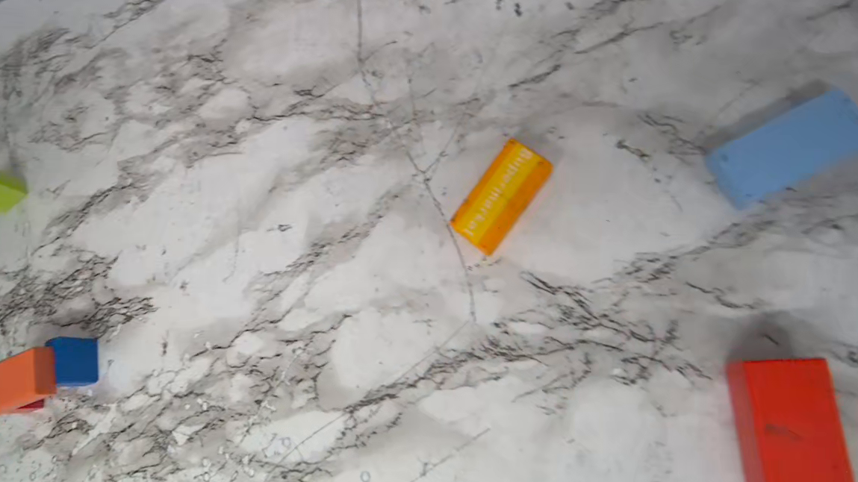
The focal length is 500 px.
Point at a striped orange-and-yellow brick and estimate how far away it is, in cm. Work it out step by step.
Pixel: (502, 196)
Edge pixels: (468, 241), (534, 151)
Span in pixels = √((534 − 468)² + (241 − 151)²) = 112 px
Actual span ≈ 5.9 cm
Distance from the camera = focal length × actual span ÷ span in pixels = 500 × 5.9 ÷ 112 = 26.3 cm
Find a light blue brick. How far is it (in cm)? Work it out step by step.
Pixel: (791, 148)
Edge pixels: (776, 115), (808, 179)
Span in pixels = √((808 − 776)² + (179 − 115)²) = 72 px
Actual span ≈ 3.2 cm
Distance from the camera = focal length × actual span ÷ span in pixels = 500 × 3.2 ÷ 72 = 22.2 cm
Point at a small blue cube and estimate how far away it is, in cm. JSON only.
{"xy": [74, 360], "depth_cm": 34.8}
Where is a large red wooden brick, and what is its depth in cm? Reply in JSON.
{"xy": [794, 442], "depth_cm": 19.9}
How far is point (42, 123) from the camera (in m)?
0.443
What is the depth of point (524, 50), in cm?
30.4
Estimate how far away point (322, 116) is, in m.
0.344
